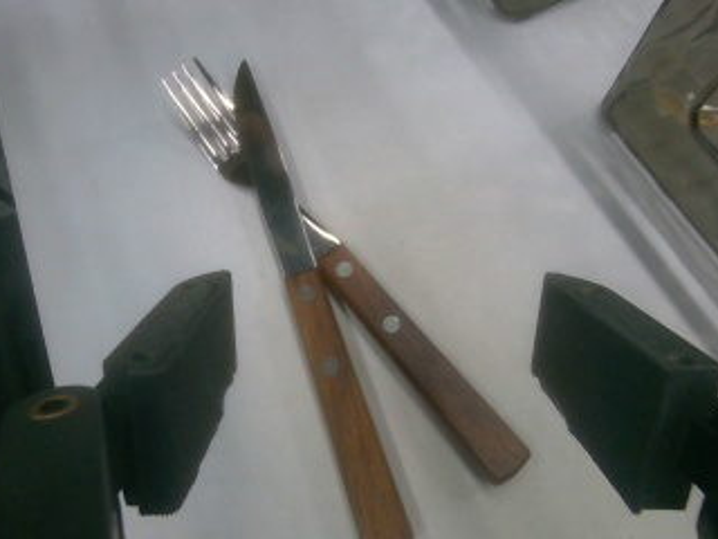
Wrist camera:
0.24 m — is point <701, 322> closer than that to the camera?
yes

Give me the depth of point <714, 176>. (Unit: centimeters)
The camera is 16.8 cm from point <714, 176>.

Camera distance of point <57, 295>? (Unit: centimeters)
Somewhere near 19.2 cm.

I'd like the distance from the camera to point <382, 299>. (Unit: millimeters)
The camera is 176 mm from point <382, 299>.

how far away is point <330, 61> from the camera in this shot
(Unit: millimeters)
Point <330, 61> sits about 226 mm away.

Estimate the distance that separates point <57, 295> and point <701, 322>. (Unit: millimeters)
It comes to 245 mm.

